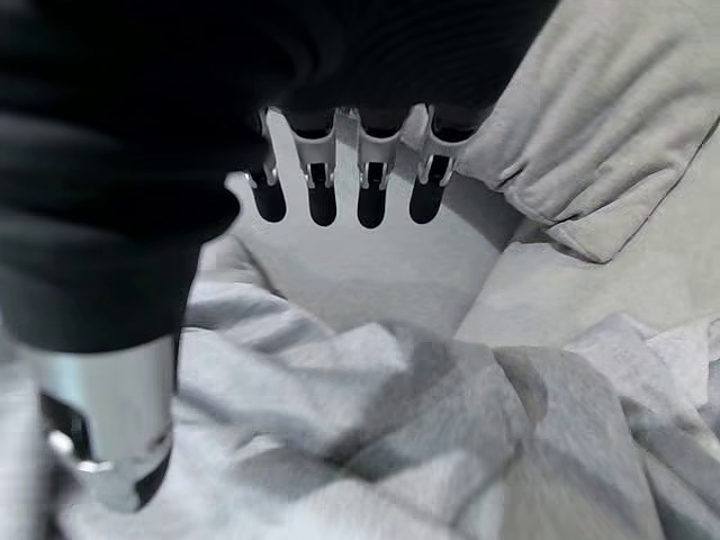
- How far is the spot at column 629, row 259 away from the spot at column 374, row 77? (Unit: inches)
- Roughly 10.2 inches.
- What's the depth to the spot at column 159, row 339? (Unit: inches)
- Roughly 2.3 inches.
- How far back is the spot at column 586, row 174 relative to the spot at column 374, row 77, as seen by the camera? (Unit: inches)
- Roughly 7.4 inches.
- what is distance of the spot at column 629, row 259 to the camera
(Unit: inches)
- Roughly 9.6 inches.
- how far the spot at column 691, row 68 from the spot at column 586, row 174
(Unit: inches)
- Roughly 3.2 inches.
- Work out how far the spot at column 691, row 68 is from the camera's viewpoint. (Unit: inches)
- Roughly 8.5 inches.
